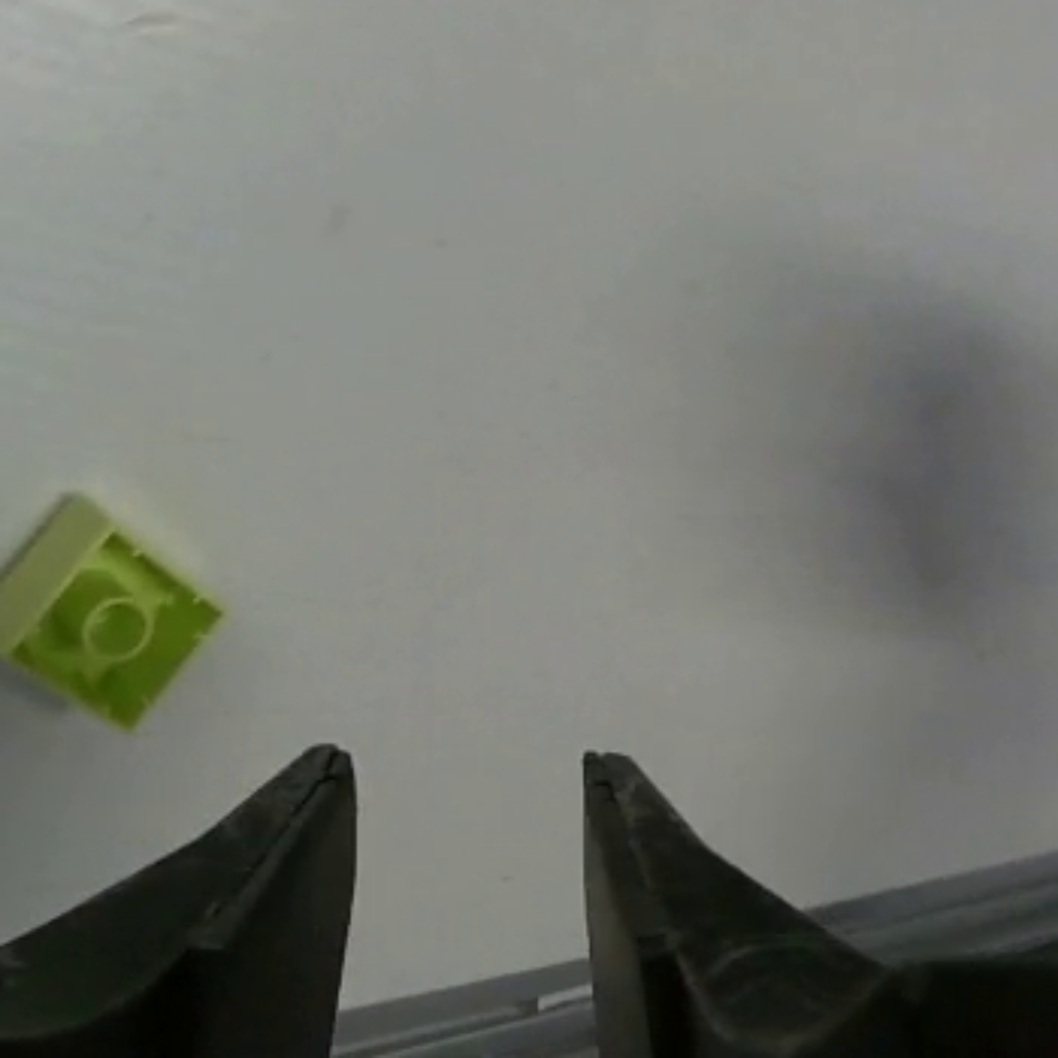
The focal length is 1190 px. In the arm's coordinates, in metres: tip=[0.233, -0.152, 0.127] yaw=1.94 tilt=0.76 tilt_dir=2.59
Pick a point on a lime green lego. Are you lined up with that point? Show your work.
Lime green lego: at (92, 612)
Spot straight below the gripper: (162, 547)
Offset right in the image: about -0.014 m
Offset up in the image: about -0.009 m
Image right, in the arm's axes = (cos(yaw), sin(yaw)) = (cos(1.94), sin(1.94)) = (-0.361, 0.933)
Image up, in the arm's axes = (-sin(yaw), cos(yaw)) = (-0.933, -0.361)
Move = offset right * image right + offset up * image up = -0.014 * (-0.361, 0.933) + (-0.009) * (-0.933, -0.361) = (0.013, -0.010) m
Goal = tip + move = (0.233, -0.152) + (0.013, -0.010) = (0.246, -0.162) m
Length of the move = sqrt(0.013^2 + (-0.010)^2) = 0.016 m
Lined up (within 0.02 m)? 0.016 < 0.02, so yes
